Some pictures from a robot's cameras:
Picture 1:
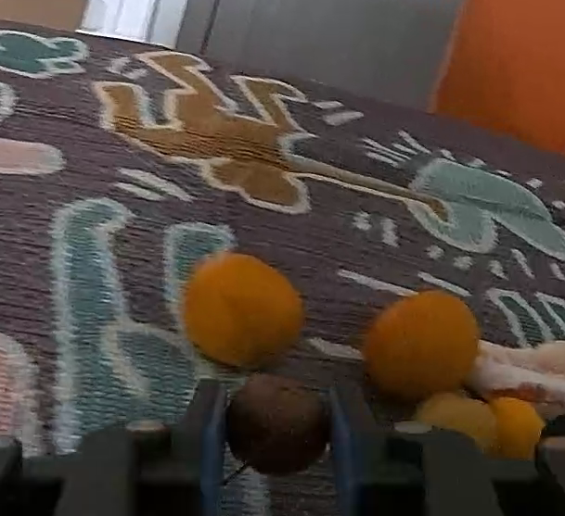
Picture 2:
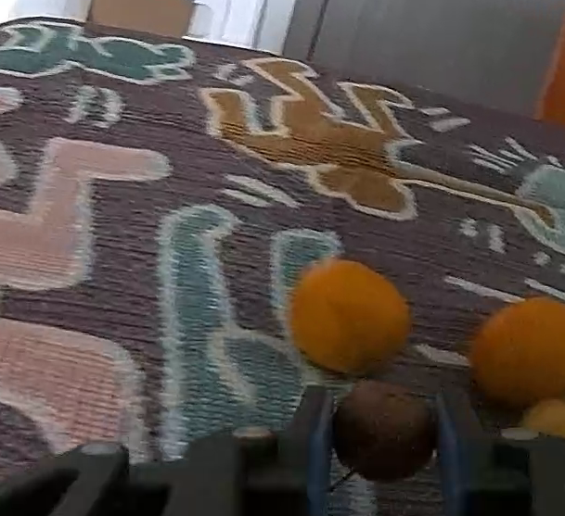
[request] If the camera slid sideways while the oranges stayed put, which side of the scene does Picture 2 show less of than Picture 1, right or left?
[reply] right
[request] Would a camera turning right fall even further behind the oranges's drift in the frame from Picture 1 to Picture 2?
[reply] no
